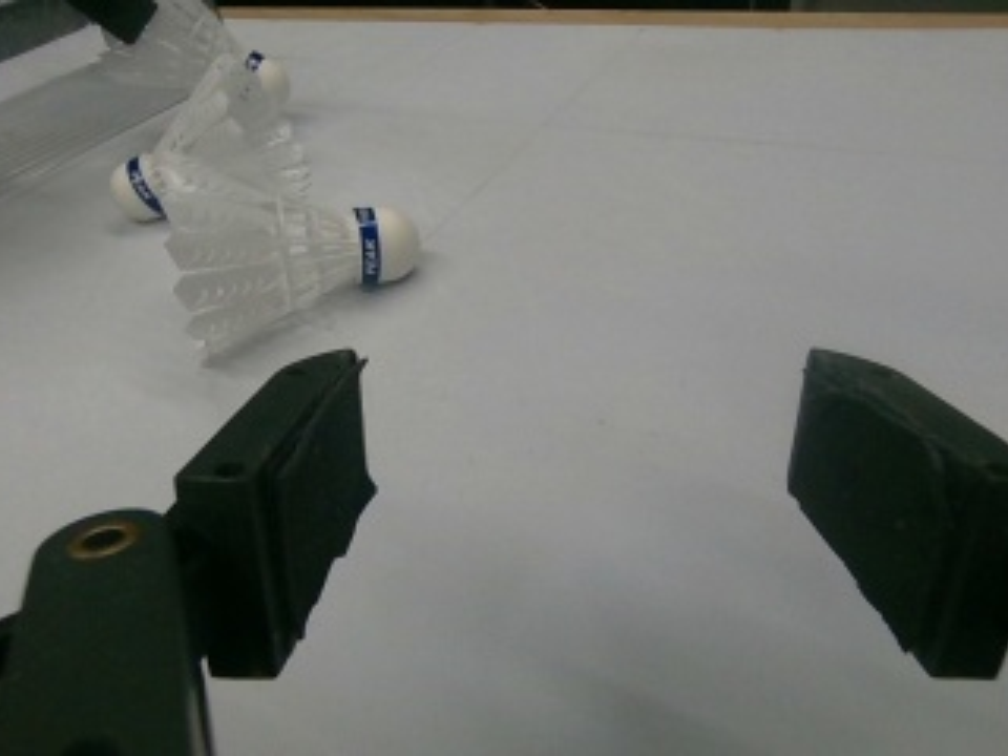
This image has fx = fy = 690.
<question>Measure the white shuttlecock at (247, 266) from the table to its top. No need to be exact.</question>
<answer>5 centimetres</answer>
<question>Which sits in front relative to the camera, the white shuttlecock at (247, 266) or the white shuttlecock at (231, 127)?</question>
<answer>the white shuttlecock at (247, 266)</answer>
